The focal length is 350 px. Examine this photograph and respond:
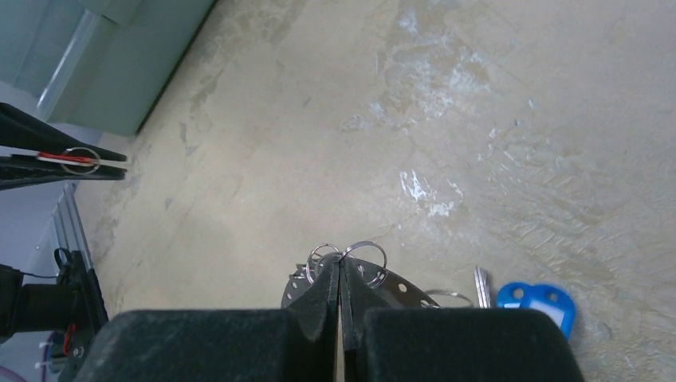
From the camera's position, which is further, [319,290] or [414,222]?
[414,222]

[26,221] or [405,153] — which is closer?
[405,153]

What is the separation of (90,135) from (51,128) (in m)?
0.527

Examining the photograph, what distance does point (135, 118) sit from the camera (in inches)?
20.21

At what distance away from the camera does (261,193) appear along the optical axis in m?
0.324

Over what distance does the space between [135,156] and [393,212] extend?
1.503ft

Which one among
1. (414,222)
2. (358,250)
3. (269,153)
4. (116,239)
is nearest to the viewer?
(414,222)

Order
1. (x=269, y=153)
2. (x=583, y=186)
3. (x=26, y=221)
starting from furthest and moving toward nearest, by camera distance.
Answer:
1. (x=26, y=221)
2. (x=269, y=153)
3. (x=583, y=186)

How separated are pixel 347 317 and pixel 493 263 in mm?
135

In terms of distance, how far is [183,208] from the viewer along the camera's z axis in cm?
40.0

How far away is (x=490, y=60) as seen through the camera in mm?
219

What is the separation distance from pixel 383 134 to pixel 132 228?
39.3 cm

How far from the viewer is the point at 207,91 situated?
433mm

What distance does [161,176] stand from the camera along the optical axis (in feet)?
1.493

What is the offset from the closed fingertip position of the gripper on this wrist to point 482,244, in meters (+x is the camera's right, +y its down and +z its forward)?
(0.080, 0.002, 0.048)

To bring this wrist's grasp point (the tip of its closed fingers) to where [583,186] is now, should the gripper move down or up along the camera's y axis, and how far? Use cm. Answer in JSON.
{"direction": "up", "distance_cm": 3.1}

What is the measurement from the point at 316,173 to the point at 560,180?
174 millimetres

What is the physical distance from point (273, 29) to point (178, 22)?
17.5 centimetres

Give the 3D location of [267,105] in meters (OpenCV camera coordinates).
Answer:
(-0.078, -0.092, 0.351)

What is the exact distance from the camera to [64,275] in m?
0.528

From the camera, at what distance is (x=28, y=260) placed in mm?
704

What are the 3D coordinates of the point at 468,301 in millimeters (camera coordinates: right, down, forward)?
(69, 59, 193)

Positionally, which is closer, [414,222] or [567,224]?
[567,224]

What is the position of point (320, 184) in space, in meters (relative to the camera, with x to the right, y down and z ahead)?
(-0.019, -0.009, 0.281)

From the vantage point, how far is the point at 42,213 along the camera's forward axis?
68.0 cm

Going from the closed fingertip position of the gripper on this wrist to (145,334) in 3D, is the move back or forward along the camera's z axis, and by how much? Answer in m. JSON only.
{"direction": "back", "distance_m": 0.115}

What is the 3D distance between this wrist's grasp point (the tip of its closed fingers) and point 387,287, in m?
0.028
